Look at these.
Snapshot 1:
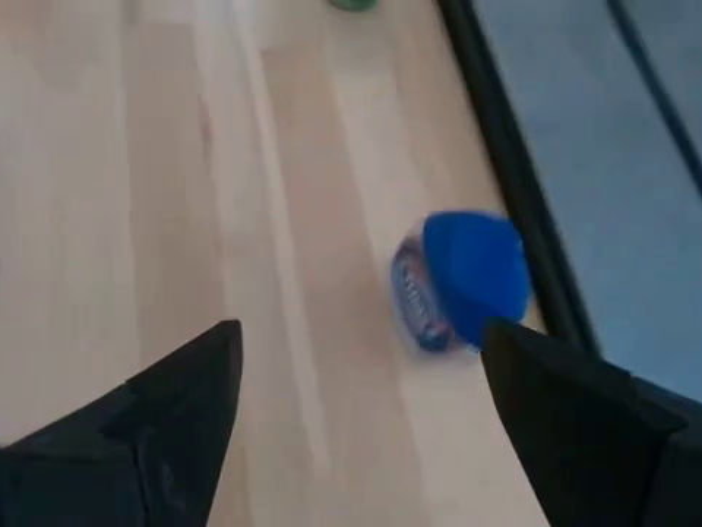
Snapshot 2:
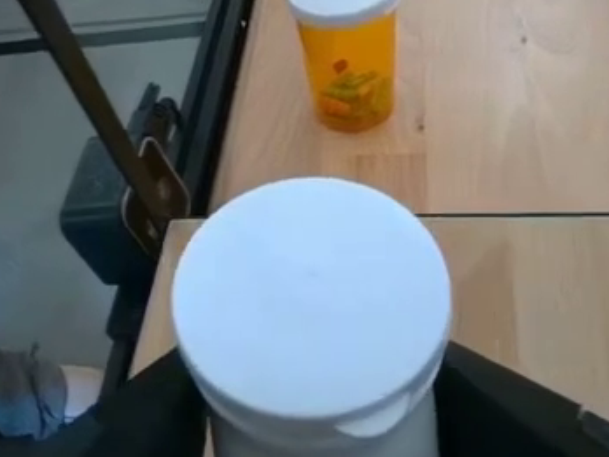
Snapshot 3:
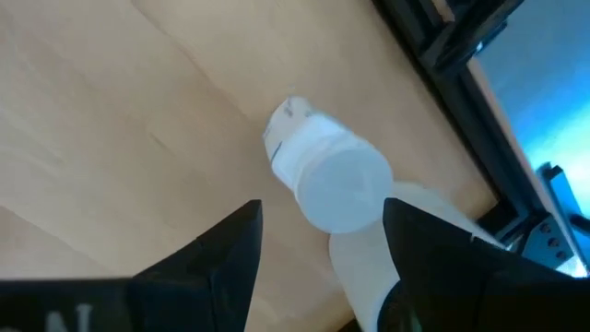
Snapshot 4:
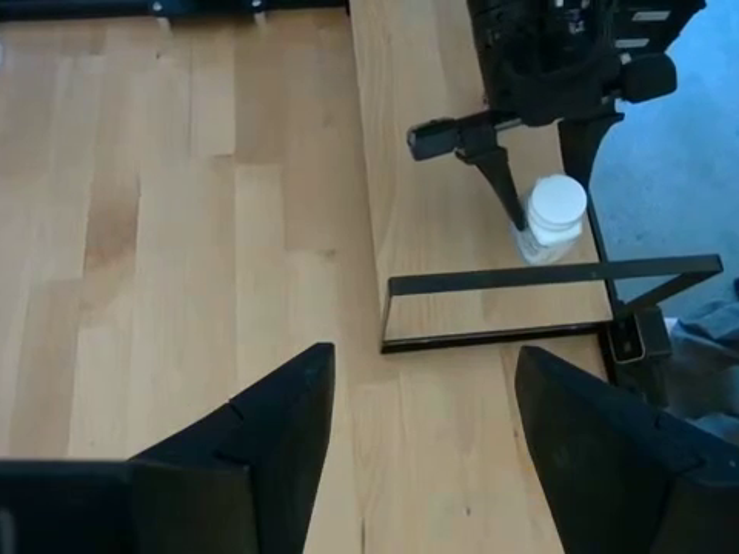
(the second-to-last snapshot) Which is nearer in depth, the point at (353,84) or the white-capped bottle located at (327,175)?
the white-capped bottle located at (327,175)

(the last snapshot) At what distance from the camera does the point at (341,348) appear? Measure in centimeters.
46.0 centimeters

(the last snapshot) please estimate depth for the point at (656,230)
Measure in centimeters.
136.7 centimeters

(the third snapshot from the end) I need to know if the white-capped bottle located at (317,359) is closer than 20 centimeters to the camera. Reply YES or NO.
YES

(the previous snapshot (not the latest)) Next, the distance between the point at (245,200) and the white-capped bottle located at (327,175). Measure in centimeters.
11.6 centimeters

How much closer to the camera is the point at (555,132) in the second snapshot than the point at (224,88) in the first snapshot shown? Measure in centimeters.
6.3 centimeters

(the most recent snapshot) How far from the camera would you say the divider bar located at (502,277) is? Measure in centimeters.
29.4 centimeters

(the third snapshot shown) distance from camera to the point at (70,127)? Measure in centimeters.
16.7 centimeters

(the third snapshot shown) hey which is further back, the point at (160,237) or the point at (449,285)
the point at (160,237)

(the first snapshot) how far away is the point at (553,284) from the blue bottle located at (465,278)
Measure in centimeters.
12.5 centimeters

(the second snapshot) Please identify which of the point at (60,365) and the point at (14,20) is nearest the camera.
the point at (60,365)

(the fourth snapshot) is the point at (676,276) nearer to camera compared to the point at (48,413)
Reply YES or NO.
YES

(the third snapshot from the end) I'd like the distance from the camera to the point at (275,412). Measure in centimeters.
6.9 centimeters

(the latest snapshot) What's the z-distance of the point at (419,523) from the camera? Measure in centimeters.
40.9 centimeters

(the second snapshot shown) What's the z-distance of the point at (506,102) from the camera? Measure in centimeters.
27.2 centimeters

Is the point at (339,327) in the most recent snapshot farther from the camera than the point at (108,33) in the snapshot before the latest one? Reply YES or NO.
YES

